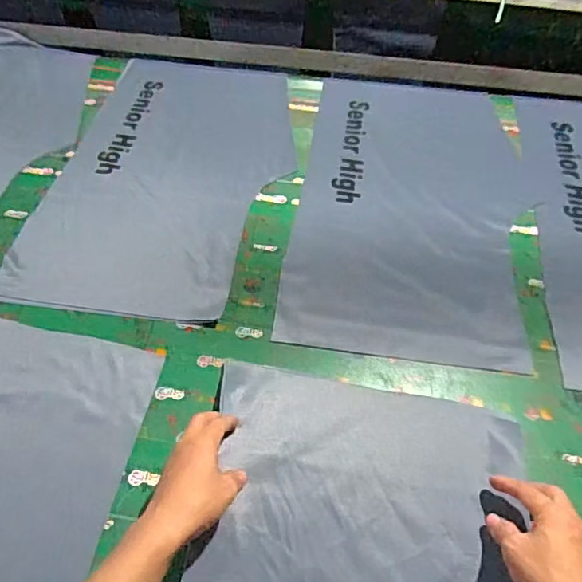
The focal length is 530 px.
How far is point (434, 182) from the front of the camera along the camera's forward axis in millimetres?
888

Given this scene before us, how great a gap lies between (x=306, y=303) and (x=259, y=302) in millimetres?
62

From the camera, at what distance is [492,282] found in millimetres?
750

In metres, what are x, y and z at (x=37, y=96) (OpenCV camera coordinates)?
(-0.485, -0.368, 0.994)

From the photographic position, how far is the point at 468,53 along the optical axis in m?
1.533

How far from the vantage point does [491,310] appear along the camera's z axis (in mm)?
721

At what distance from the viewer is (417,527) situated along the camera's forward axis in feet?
1.748

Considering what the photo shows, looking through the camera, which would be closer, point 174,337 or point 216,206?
point 174,337

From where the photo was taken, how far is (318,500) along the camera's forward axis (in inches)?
21.22

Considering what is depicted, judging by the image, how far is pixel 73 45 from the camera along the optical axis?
1.109 m

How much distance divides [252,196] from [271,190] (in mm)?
33

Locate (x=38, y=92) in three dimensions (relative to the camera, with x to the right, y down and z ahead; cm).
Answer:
(-48.6, -37.9, 100.3)

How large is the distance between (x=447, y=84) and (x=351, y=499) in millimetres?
894

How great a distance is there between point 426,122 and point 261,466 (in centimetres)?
72.8

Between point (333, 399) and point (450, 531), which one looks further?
point (333, 399)

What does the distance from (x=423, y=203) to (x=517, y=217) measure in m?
0.136

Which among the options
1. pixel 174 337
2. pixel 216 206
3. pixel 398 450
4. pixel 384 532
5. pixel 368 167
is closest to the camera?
pixel 384 532

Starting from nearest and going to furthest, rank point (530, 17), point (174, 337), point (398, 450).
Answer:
point (398, 450) → point (174, 337) → point (530, 17)

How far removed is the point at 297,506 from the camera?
0.531 m

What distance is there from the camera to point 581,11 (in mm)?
1427

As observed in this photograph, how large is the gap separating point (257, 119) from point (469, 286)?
1.608 ft

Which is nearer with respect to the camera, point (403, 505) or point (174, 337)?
point (403, 505)

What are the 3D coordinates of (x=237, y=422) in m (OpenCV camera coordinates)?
(-0.058, 0.141, 0.556)
